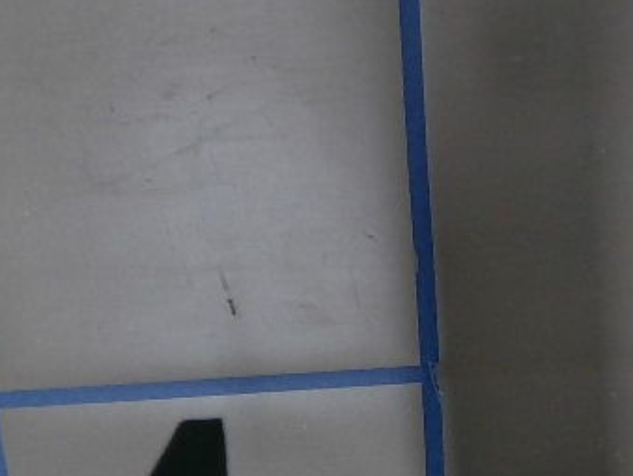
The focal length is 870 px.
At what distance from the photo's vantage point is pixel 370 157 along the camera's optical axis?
441 mm

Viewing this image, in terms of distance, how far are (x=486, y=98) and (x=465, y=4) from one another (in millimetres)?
47

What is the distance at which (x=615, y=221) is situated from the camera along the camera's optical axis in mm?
438

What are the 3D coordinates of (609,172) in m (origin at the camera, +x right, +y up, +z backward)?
(0.149, 0.033, -0.430)

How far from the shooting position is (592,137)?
426mm

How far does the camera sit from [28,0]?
43.4 cm

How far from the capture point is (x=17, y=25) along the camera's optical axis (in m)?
0.438

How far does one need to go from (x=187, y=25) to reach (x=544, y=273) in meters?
0.220

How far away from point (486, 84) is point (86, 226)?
218 millimetres

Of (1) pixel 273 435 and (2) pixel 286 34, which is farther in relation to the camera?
(1) pixel 273 435

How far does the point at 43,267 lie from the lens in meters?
0.477

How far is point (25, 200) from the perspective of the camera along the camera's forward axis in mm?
467

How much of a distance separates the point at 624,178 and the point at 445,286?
0.108 metres

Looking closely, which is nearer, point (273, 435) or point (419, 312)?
point (419, 312)

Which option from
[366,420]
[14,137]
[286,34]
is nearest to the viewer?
[286,34]

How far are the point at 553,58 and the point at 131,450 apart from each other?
0.311m

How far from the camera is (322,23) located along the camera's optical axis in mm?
422

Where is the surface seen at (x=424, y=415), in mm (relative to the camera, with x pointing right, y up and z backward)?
(59, -96, -481)

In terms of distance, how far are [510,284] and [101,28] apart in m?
0.243

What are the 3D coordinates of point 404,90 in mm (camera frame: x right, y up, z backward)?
(43, 73, -428)

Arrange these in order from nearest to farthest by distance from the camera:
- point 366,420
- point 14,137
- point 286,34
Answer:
1. point 286,34
2. point 14,137
3. point 366,420

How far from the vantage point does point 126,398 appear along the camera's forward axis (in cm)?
49.6

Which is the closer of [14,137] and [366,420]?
[14,137]
